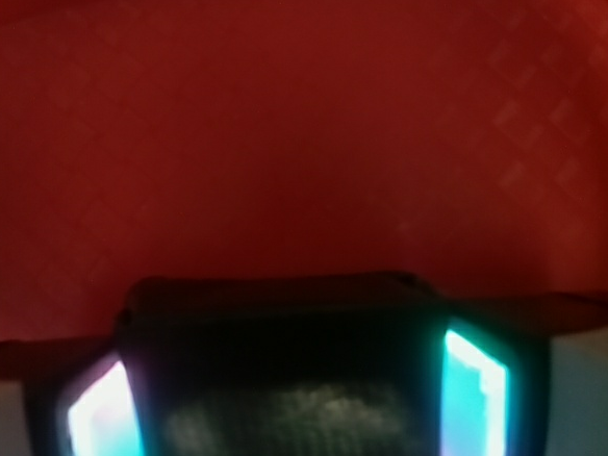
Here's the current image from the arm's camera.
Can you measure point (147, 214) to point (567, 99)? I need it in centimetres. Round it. Just about 9 centimetres.
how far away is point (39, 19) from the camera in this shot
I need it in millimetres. It's about 68 millimetres away.
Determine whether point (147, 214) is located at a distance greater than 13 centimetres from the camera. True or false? False
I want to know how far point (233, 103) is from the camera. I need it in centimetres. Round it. 7 centimetres, roughly.
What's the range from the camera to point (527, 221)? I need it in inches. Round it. Roughly 3 inches.
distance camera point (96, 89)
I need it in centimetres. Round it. The depth is 7 centimetres.
